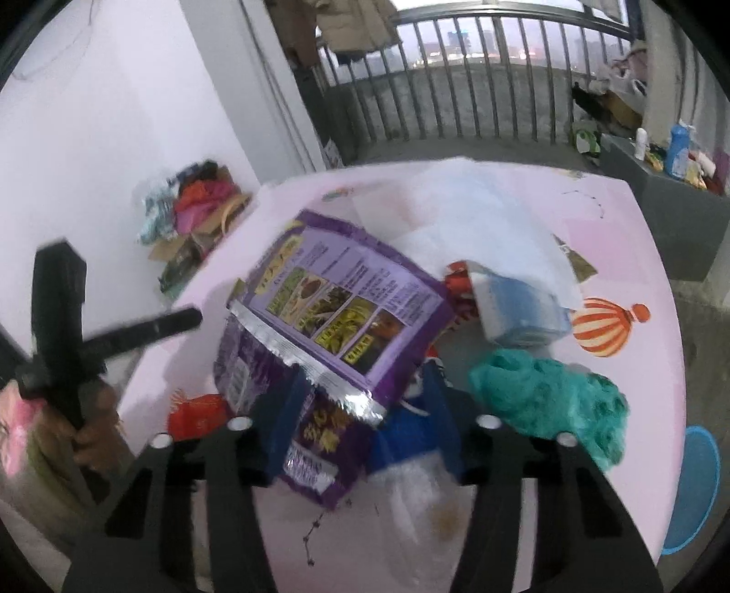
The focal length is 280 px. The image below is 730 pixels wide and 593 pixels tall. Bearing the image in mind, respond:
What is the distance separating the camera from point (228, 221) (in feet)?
3.53

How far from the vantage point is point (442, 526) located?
0.431 feet

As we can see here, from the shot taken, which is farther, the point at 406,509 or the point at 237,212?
the point at 237,212

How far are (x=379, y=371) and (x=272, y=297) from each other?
0.09 m

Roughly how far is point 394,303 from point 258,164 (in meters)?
1.22

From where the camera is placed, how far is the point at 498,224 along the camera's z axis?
0.17 meters

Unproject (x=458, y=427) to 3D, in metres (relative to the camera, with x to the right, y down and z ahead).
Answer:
(0.028, 0.036, 0.072)

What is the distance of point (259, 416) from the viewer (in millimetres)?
82

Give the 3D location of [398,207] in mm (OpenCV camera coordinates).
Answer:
(34, -83, 236)

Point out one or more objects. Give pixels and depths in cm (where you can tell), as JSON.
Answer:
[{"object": "blue-white pack", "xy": [520, 310], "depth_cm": 15.3}, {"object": "blue round container", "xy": [693, 487]}, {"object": "clear wrapper", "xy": [419, 502]}, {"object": "teal mesh wad", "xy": [548, 401]}, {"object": "blue scrap", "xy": [396, 437], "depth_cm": 12.5}]

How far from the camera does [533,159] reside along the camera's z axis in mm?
1415

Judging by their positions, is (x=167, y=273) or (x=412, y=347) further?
(x=167, y=273)

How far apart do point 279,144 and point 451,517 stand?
4.558ft

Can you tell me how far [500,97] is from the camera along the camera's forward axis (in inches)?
58.48

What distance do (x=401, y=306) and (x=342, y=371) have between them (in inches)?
1.81

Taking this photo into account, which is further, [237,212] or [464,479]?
[237,212]

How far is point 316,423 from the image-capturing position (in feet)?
0.45

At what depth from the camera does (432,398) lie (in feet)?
0.31
